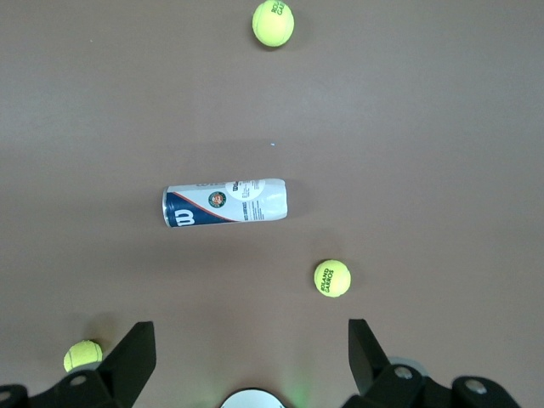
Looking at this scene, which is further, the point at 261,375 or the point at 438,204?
the point at 261,375

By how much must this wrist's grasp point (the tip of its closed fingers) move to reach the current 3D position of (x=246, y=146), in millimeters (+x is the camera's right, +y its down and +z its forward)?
(-41, -168, 446)

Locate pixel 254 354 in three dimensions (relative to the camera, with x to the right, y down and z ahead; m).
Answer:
(-0.041, 0.314, 0.691)

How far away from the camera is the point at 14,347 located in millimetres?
683

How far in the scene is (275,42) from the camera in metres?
0.543

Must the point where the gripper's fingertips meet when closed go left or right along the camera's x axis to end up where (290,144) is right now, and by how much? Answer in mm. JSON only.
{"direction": "right", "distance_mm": 41}

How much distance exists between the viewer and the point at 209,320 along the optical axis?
26.59 inches

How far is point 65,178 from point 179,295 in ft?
1.029

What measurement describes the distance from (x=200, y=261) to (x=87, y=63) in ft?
1.361

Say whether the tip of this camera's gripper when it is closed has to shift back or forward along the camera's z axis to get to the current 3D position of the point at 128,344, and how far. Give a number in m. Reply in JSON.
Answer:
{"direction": "back", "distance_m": 0.041}

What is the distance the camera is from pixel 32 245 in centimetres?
64.2

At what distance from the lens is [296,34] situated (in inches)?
22.56

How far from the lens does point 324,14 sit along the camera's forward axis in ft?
1.860

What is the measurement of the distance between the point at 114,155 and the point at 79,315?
341 millimetres

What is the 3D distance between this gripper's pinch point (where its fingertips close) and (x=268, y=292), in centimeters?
51.4

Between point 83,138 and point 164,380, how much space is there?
1.713 feet

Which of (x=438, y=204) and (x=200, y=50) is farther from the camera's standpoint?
(x=438, y=204)

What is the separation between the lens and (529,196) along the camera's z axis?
631mm

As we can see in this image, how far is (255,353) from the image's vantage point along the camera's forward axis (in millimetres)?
691

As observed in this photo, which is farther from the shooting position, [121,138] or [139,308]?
[139,308]

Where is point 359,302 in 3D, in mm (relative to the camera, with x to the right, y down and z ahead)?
(175, 198, 670)

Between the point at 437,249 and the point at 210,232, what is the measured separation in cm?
44.9

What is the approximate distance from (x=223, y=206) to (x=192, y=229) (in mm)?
118

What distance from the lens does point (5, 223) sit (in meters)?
0.633

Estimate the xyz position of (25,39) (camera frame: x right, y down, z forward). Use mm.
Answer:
(-436, -290, 571)
